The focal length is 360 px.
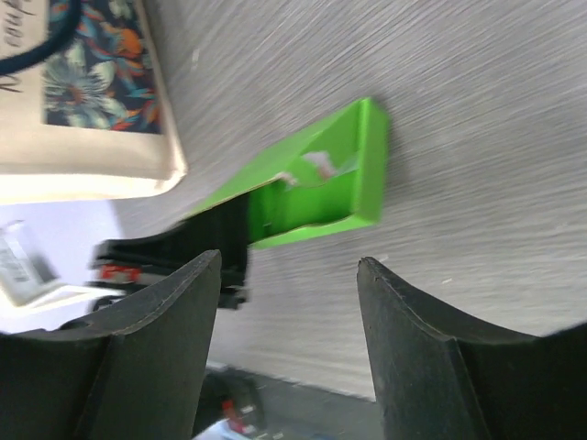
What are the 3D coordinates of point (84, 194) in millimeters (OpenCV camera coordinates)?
(-260, -31, 440)

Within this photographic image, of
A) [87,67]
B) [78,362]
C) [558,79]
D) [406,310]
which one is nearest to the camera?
[78,362]

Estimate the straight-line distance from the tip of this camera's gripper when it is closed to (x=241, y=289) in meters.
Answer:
0.114

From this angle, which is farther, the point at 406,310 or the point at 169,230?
the point at 169,230

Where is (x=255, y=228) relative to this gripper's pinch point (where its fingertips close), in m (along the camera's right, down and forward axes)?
(-0.030, -0.010, 0.152)

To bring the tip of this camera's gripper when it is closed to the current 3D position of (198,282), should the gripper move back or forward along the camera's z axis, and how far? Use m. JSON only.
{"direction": "back", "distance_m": 0.034}

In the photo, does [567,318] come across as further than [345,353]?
No

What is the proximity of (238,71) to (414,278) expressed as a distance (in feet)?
0.802

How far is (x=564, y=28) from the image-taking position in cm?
16.9

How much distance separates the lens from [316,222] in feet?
0.925

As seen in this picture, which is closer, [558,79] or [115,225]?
[558,79]

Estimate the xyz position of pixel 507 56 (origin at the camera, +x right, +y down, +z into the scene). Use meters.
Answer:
(0.112, -0.086, 0.187)

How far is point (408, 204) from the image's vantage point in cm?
24.8

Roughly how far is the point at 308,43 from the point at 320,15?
0.022 m

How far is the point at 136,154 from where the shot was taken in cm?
41.4

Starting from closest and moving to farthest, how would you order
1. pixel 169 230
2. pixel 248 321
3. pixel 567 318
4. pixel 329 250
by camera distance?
pixel 567 318
pixel 169 230
pixel 329 250
pixel 248 321

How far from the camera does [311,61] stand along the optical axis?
278 millimetres

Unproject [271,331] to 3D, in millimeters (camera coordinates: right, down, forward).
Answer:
(-26, 127, 407)

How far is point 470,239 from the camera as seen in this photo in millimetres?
224

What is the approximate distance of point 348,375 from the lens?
1.091 ft

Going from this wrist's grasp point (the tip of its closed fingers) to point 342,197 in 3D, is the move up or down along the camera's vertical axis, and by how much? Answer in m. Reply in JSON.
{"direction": "up", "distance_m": 0.034}

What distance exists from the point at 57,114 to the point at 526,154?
0.399 meters

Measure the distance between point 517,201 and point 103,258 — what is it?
0.792ft

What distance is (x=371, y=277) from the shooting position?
124 millimetres

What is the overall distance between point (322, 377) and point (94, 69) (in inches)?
15.39

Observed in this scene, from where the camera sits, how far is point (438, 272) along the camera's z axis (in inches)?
9.63

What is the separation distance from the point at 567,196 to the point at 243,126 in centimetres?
27.0
